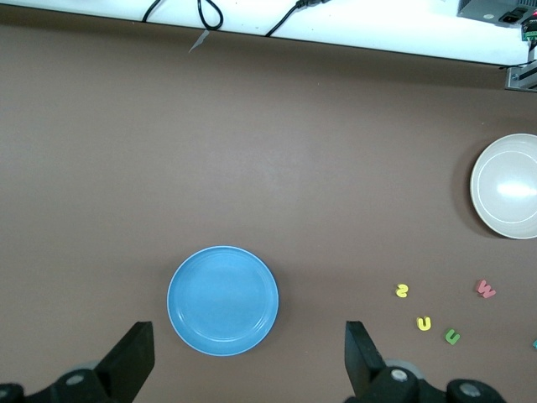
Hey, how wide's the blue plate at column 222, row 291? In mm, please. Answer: The blue plate at column 222, row 291 has a width of 199 millimetres.
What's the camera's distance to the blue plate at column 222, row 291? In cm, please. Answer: The depth of the blue plate at column 222, row 291 is 59.9 centimetres.
